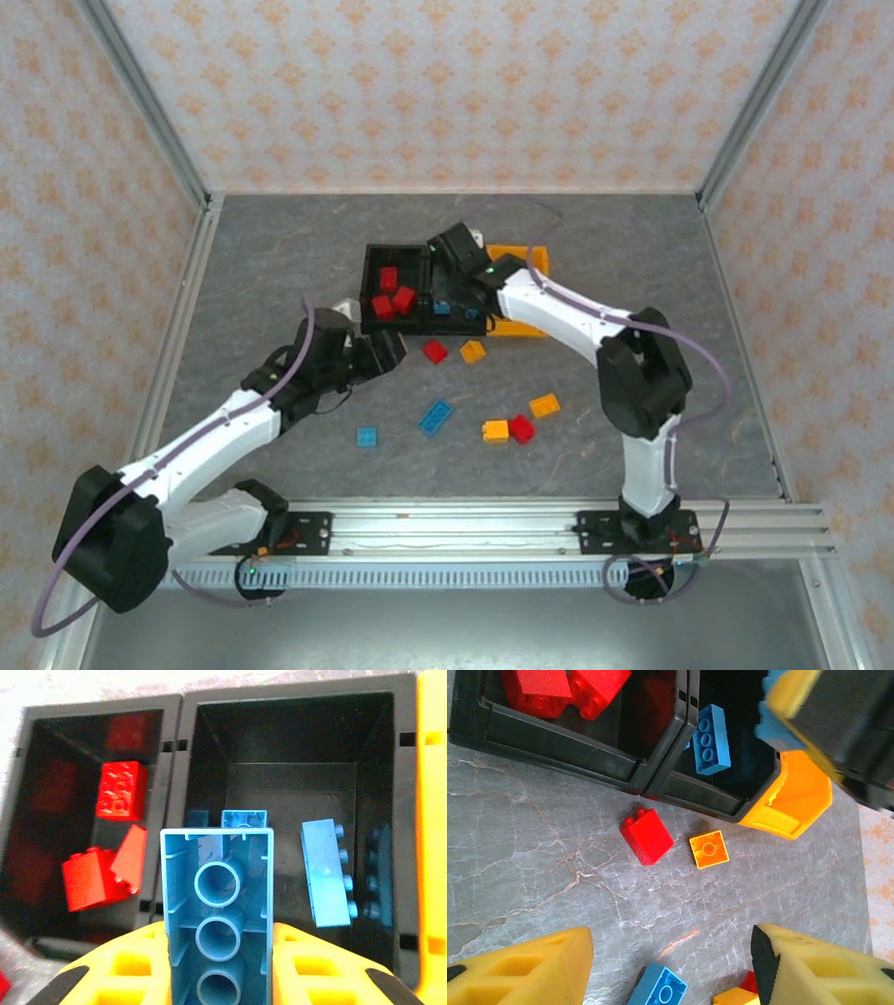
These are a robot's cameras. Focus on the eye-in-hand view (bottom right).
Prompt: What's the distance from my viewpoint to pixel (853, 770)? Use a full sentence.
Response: In camera coordinates, pixel (853, 770) has a depth of 13.1 cm.

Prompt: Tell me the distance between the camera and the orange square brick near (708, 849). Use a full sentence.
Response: Measured from the camera, the orange square brick near (708, 849) is 27.2 cm away.

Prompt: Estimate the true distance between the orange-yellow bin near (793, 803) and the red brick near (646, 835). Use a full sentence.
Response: From the orange-yellow bin near (793, 803) to the red brick near (646, 835) it is 22.6 cm.

